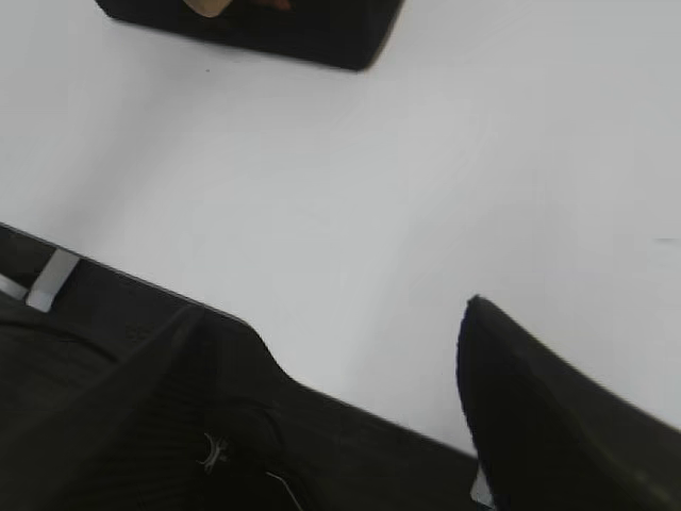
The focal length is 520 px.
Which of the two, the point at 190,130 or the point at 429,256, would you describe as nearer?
the point at 429,256

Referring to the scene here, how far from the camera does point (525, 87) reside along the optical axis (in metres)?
0.404

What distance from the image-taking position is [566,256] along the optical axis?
34.6cm

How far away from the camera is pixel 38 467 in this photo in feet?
0.205

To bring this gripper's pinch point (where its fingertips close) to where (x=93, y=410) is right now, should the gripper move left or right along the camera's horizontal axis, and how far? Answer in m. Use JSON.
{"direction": "left", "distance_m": 0.035}

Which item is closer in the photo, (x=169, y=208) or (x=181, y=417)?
(x=181, y=417)

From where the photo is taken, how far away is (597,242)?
348mm

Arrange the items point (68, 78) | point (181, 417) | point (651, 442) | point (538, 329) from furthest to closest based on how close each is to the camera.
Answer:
point (68, 78)
point (538, 329)
point (181, 417)
point (651, 442)

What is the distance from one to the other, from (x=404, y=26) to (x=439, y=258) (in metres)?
0.212

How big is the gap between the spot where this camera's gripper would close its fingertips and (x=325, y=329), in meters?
0.222

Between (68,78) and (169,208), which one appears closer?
(169,208)

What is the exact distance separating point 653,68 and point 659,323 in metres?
0.201

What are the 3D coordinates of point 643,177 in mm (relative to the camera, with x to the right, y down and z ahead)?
(208, -41, 365)

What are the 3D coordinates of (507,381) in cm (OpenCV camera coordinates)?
(2.9, 2.6, 9.2)

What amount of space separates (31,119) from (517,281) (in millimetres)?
403

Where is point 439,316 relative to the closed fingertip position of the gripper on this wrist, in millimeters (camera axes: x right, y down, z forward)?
(64, 27, 215)

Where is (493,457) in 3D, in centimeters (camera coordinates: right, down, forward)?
(2.9, 4.2, 10.1)

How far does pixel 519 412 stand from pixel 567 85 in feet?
1.227

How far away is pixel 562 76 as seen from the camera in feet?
1.330

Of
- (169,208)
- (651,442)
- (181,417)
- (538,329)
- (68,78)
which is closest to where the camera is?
(651,442)

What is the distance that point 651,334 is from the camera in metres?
0.321

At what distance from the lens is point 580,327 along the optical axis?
0.326 metres

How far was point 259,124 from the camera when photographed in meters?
0.414

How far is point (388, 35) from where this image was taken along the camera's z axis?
0.439 metres

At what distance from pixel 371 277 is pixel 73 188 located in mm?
240

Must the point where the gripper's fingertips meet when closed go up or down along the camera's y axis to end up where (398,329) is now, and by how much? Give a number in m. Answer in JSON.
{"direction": "down", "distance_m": 0.035}

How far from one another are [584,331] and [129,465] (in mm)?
309
